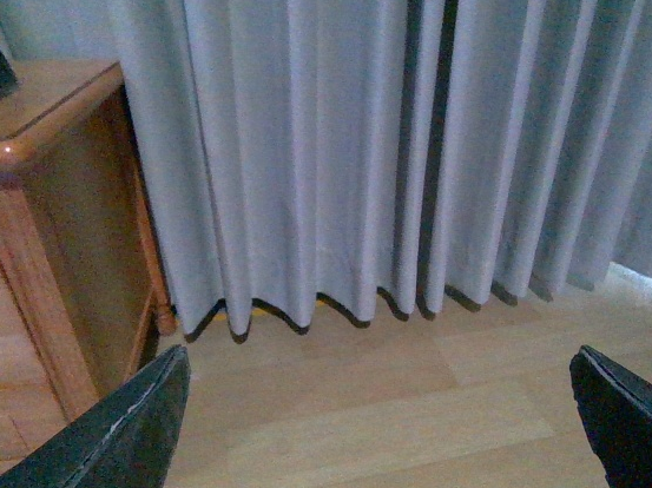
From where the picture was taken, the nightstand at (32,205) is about 0.44 m away.
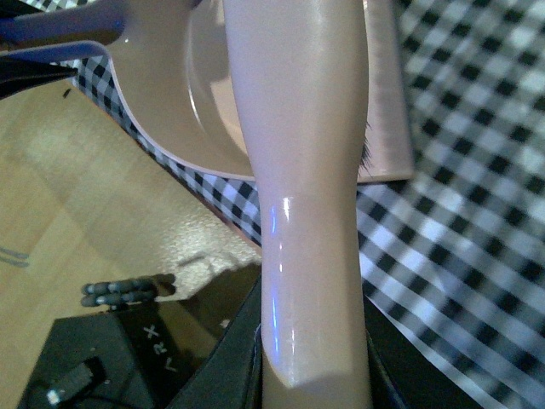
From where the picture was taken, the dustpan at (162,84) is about 0.23 m away.
